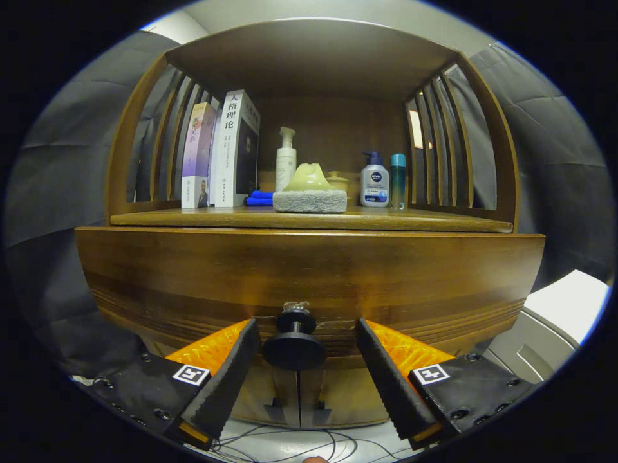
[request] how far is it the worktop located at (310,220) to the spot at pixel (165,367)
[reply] Approx. 14.6 centimetres
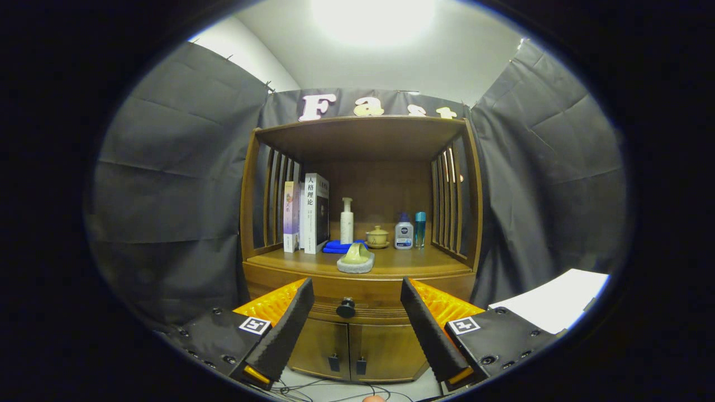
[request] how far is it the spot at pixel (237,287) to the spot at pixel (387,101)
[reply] Approx. 212.1 centimetres
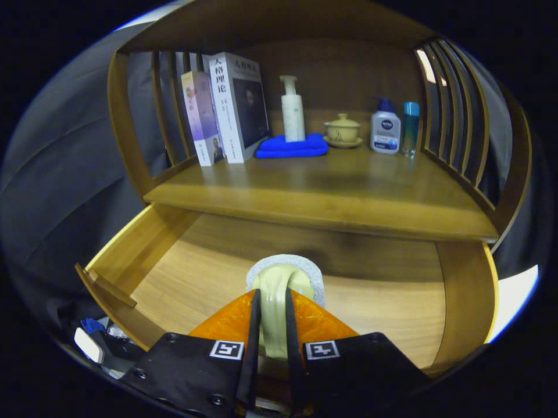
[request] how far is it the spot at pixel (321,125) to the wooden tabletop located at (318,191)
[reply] Approx. 30.0 centimetres
